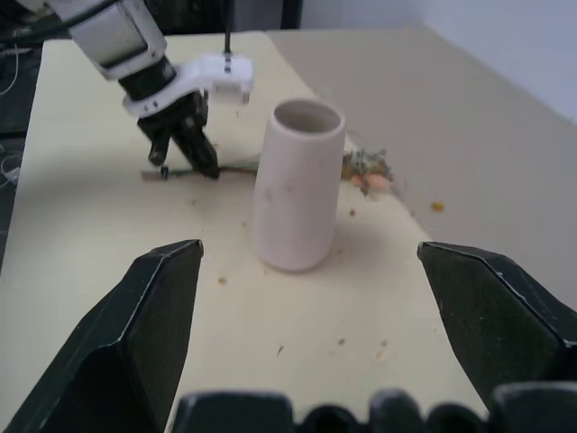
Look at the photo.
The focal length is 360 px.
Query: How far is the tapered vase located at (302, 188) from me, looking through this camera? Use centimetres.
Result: about 26.6 centimetres
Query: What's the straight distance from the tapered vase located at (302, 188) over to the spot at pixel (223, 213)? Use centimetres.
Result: about 13.0 centimetres
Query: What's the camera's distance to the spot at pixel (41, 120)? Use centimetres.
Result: about 45.0 centimetres
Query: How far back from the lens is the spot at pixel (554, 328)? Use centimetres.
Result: about 5.9 centimetres
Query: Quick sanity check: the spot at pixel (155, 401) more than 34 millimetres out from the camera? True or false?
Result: true
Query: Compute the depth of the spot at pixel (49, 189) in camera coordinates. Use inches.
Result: about 14.5 inches
